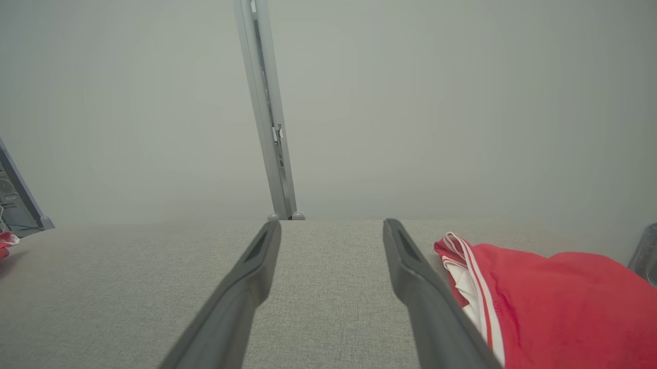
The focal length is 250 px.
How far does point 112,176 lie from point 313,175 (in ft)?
2.17

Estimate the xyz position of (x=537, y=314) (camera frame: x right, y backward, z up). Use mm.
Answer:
(182, -210, -113)

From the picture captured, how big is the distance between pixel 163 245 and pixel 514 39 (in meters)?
0.80

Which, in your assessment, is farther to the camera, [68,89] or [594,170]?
[68,89]

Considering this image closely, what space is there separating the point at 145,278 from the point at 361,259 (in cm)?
28.0

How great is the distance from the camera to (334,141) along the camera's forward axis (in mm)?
675

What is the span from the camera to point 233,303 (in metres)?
0.07

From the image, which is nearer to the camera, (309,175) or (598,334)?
(598,334)

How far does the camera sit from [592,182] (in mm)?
603

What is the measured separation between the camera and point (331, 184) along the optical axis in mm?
722

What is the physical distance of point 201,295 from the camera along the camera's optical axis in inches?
11.22

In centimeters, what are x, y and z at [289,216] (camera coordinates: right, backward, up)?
(-11.6, -78.3, -10.0)

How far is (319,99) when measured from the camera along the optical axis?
643 millimetres

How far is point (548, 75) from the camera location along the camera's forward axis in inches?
21.28

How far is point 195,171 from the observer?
75.7cm

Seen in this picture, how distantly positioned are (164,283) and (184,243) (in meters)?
0.10

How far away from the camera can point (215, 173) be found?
0.75 metres

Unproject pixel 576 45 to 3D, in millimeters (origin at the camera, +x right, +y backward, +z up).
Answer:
(535, -510, 296)

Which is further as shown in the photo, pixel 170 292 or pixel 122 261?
pixel 122 261

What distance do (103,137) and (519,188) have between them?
1.19m

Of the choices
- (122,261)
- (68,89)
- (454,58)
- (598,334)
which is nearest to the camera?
(598,334)

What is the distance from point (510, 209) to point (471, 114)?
284 millimetres

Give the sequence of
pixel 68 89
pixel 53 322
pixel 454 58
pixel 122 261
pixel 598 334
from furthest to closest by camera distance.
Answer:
1. pixel 68 89
2. pixel 454 58
3. pixel 122 261
4. pixel 53 322
5. pixel 598 334
